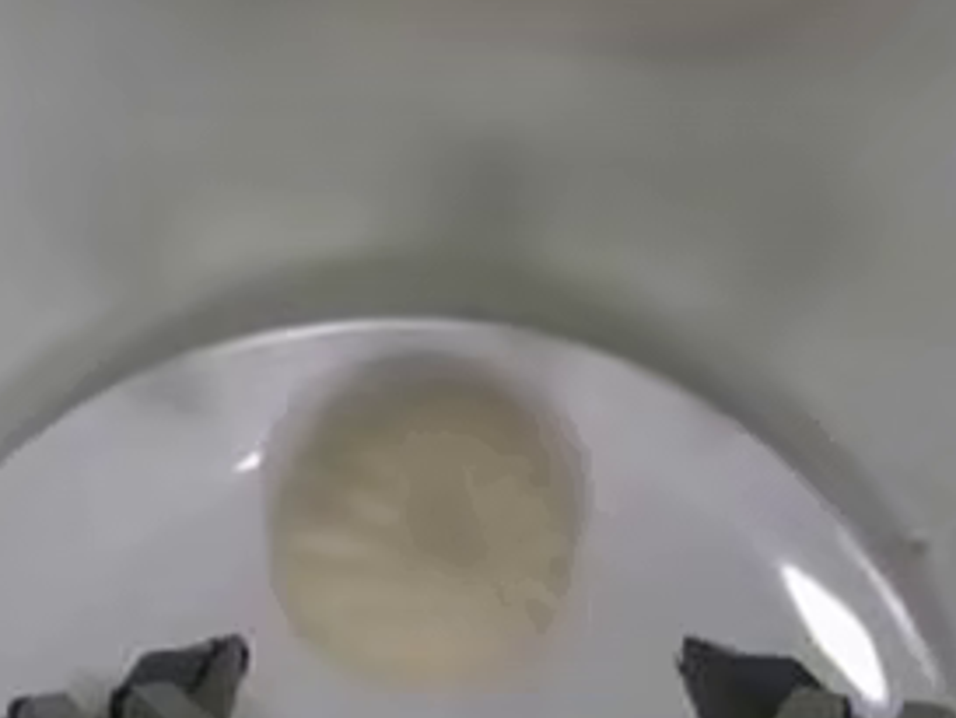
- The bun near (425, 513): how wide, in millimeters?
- Approximately 83 millimeters.
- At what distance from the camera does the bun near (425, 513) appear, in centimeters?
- Looks like 28.3 centimeters.
